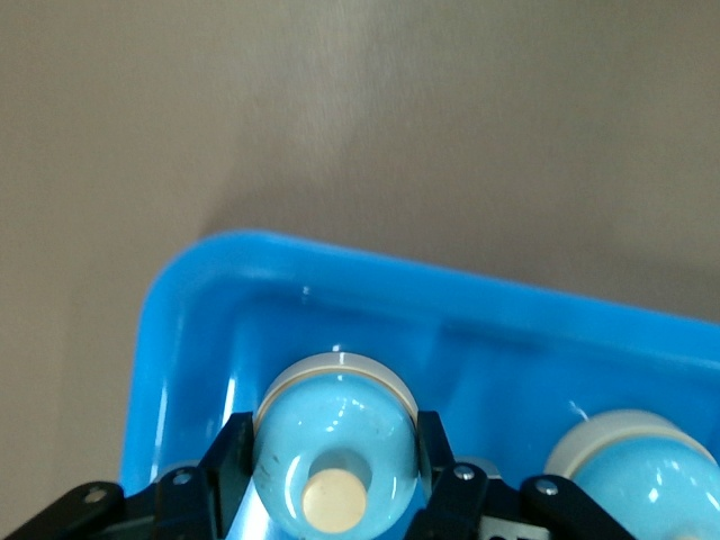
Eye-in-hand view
[INFO] sensor-to-light blue bell near [338, 423] distance: 13.5cm
[INFO] measured distance the light blue bell near [338, 423] to pixel [294, 68]: 12.2cm
[INFO] depth reading for pixel [380, 183]: 16.1cm
[INFO] measured distance pixel [401, 523] to pixel [253, 37]: 19.8cm
[INFO] 3D distance between pixel [109, 514] and pixel [380, 183]: 12.6cm
[INFO] camera range gap pixel [604, 179] over pixel [109, 514]: 5.9cm
[INFO] sensor-to-pixel [110, 120] distance: 15.7cm
